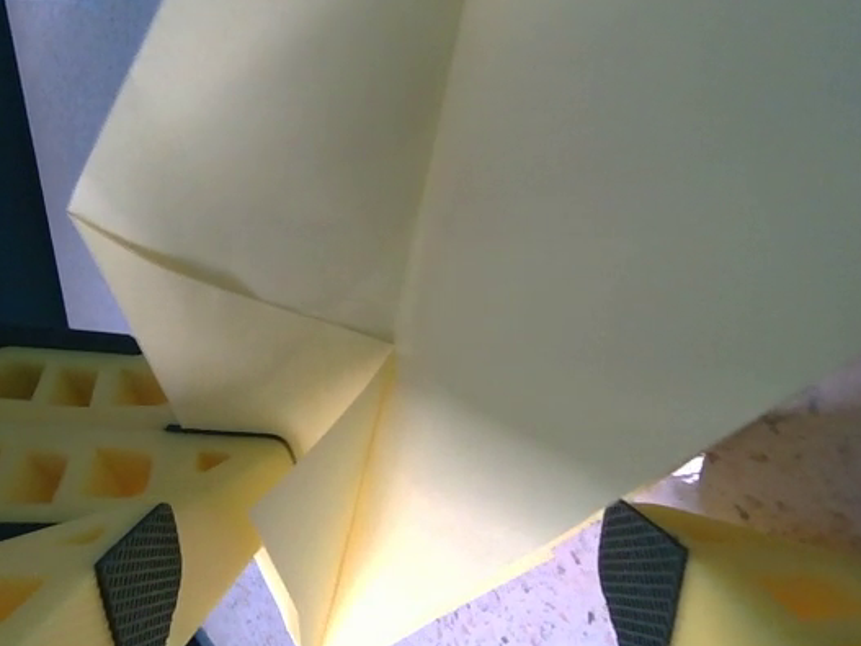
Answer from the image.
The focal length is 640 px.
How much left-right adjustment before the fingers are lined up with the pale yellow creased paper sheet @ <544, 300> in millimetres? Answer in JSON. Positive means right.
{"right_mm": 22}
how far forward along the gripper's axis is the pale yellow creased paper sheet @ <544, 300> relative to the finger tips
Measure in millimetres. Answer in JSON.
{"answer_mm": 13}
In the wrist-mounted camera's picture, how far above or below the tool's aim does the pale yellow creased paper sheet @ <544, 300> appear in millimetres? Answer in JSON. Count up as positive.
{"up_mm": 32}
